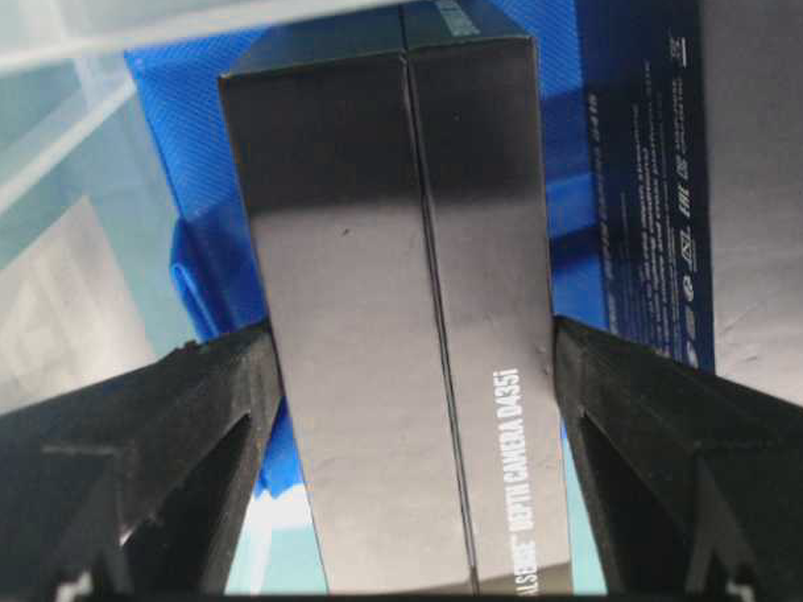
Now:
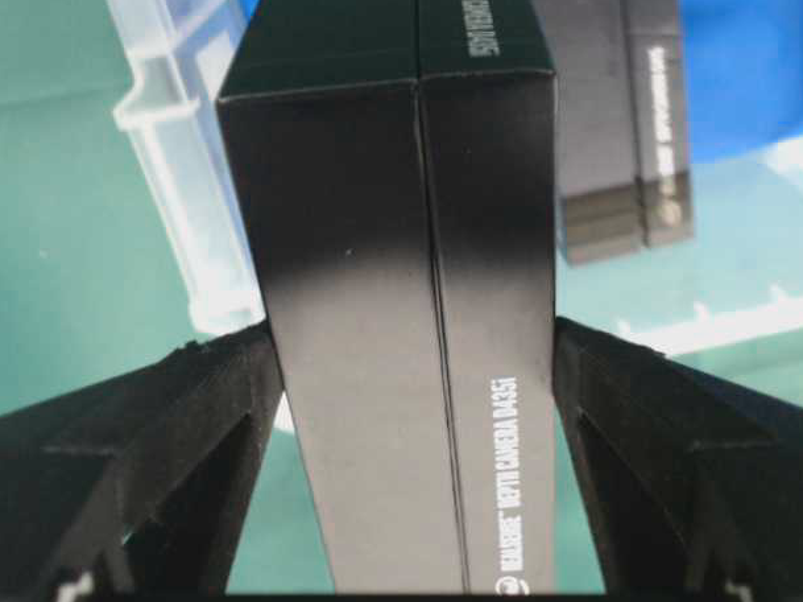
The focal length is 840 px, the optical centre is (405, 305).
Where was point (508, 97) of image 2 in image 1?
moved
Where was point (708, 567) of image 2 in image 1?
on the gripper
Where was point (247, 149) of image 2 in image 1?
moved
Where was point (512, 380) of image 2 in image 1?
moved
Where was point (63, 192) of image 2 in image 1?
out of view
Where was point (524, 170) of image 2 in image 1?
moved
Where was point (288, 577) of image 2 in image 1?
out of view
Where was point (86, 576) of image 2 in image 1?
on the gripper
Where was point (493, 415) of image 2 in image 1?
moved
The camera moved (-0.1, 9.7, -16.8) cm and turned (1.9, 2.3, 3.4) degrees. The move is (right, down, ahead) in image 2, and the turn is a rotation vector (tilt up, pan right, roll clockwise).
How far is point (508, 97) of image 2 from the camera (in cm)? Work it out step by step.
In image 1: it moved, so can't triangulate
Depth ≈ 12.2 cm
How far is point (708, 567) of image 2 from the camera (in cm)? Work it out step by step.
In image 1: it moves with the camera, so can't triangulate
Depth ≈ 8.9 cm
